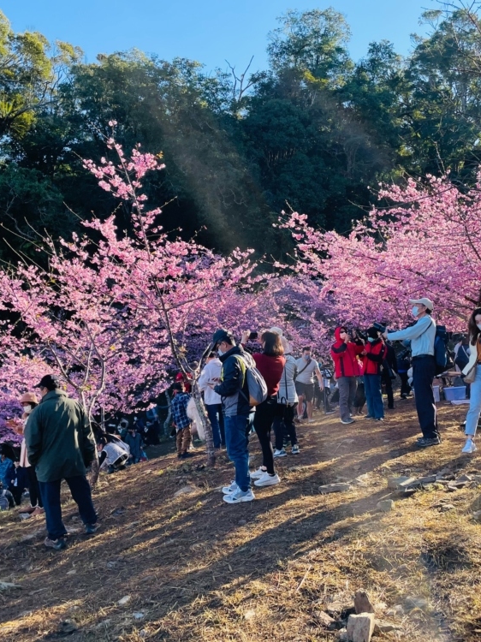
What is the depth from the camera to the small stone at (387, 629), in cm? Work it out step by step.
Edges: (373, 632), (400, 627)
True span across the view ≈ 14.5 cm
Span in pixels = √((400 - 373)² + (632 - 627)²) = 27 px
Focal length ≈ 600 px
Distance from the camera = focal length × true span / span in pixels = 600 × 14.5 / 27 = 322.2 cm
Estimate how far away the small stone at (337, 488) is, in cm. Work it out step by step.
Edges: (318, 489), (351, 486)
True span across the view ≈ 31.5 cm
Span in pixels = √((351 - 318)² + (489 - 486)²) = 33 px
Distance from the camera = focal length × true span / span in pixels = 600 × 31.5 / 33 = 572.7 cm
